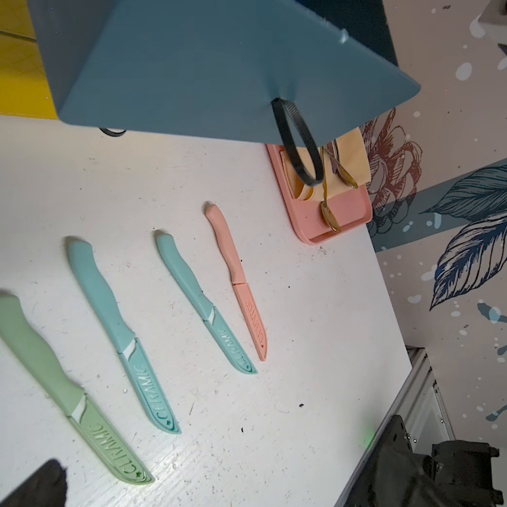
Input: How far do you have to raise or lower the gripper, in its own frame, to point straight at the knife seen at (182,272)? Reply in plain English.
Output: The up/down offset of the knife seen at (182,272) from the tool axis, in the gripper's frame, is 1.7 inches down.
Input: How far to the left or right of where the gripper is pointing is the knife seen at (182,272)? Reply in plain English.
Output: The TCP must translate sideways to align with the knife seen at (182,272), by 1.5 inches to the left.
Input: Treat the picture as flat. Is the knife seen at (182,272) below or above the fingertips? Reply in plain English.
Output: In the picture, the knife seen at (182,272) is above the fingertips.
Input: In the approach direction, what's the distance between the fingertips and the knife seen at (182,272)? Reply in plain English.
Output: The gripper's remaining advance to be level with the knife seen at (182,272) is 8.7 inches.
